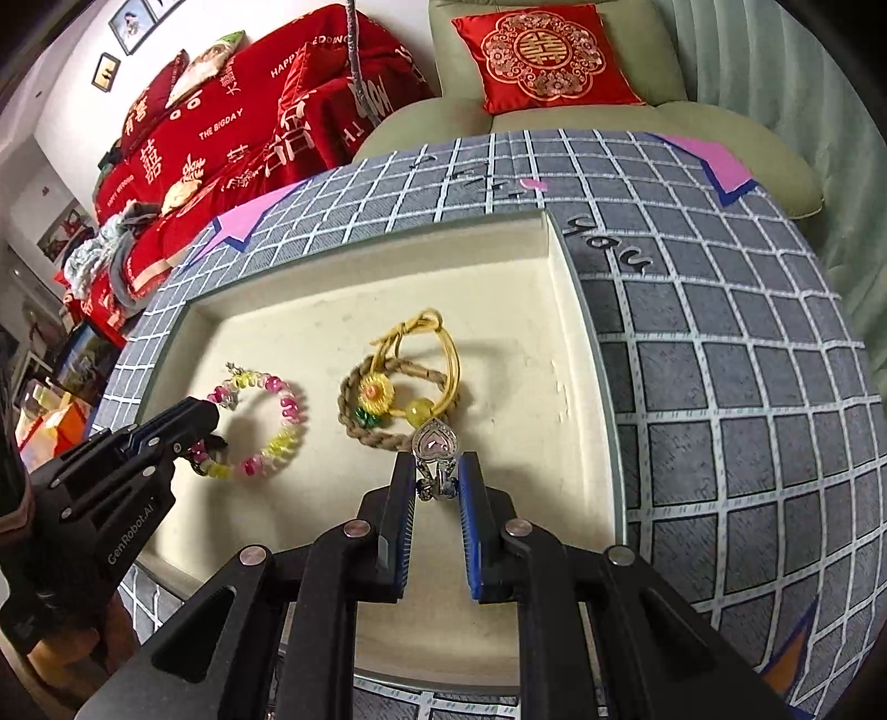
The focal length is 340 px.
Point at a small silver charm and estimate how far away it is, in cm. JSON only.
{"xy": [436, 443], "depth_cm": 13.3}
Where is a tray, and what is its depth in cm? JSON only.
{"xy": [500, 281], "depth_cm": 18.6}
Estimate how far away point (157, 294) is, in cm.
36.0
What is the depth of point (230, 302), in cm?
23.4
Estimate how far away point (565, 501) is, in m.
0.122
